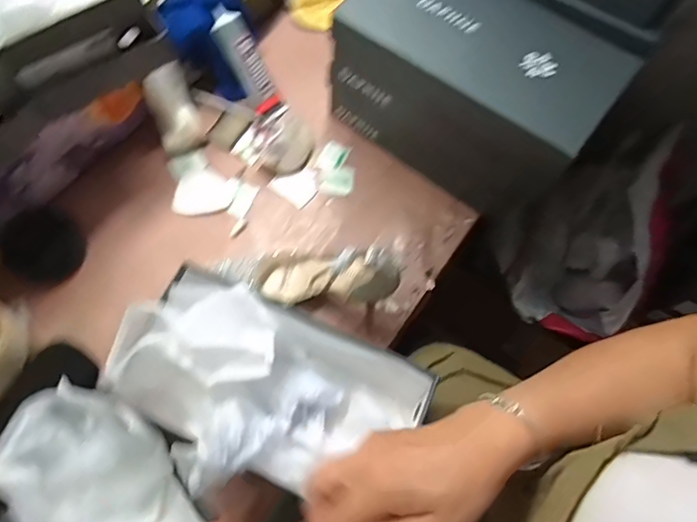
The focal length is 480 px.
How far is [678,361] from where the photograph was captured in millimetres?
357

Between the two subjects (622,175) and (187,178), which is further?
(622,175)

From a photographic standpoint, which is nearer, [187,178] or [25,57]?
[25,57]

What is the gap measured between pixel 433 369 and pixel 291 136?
0.365 metres

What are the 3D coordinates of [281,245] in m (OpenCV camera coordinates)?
(-0.089, -0.020, 0.615)

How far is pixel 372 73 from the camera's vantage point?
55.4 centimetres

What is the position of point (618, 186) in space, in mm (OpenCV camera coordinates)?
(450, -124, 830)

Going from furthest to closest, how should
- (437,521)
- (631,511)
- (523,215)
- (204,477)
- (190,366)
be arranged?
1. (523,215)
2. (190,366)
3. (204,477)
4. (437,521)
5. (631,511)

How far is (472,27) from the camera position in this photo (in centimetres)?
51.9

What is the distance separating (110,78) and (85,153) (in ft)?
0.345

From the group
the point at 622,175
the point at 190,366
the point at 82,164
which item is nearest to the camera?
the point at 190,366

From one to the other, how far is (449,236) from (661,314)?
25.67 inches

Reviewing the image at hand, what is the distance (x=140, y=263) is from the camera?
60.8 centimetres

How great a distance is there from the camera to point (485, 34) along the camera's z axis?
515mm

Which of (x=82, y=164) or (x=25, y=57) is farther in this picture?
(x=82, y=164)

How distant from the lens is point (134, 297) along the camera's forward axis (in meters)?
0.579

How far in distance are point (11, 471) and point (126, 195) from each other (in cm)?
37.0

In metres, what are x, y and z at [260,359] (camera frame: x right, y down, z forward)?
(-0.087, 0.096, 0.456)

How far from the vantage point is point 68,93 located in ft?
1.822

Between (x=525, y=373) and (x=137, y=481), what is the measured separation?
2.743ft

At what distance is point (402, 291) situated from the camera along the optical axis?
60.8cm

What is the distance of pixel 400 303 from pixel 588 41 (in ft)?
1.160

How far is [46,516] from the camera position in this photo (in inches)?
16.93
